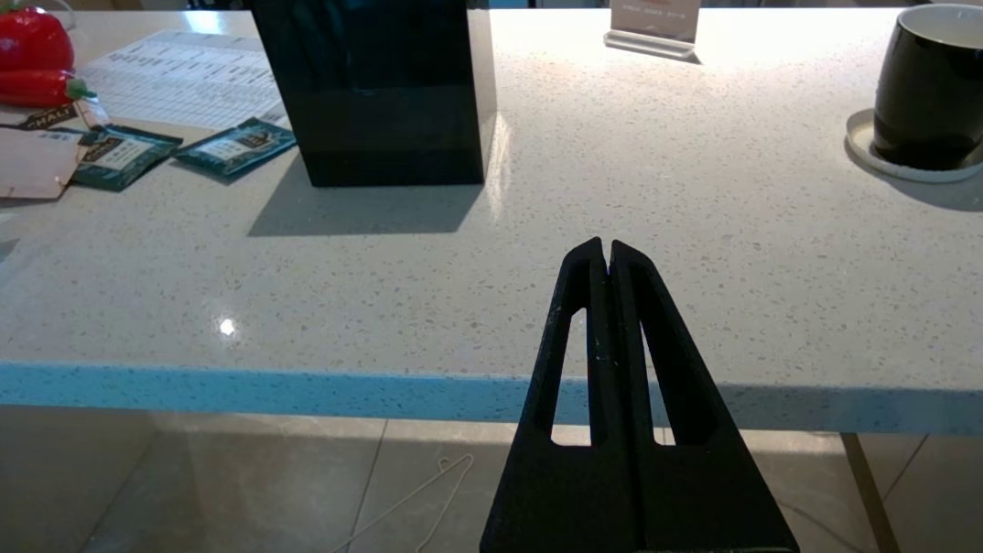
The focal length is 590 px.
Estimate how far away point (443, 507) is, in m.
1.23
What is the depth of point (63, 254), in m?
0.41
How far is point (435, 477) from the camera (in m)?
1.27
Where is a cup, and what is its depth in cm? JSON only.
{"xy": [953, 82], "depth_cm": 40.0}
